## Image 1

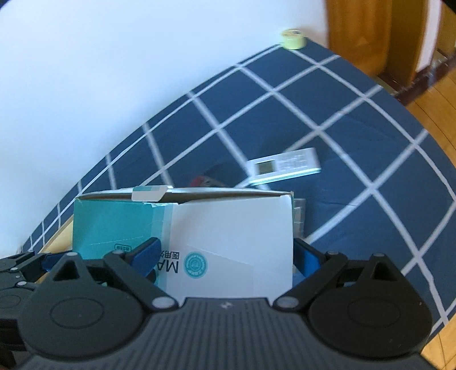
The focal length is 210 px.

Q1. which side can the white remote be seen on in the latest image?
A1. Right

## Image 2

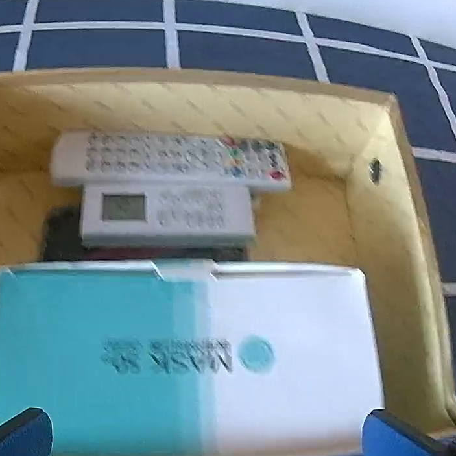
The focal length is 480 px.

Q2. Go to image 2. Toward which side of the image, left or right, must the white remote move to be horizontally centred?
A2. Right

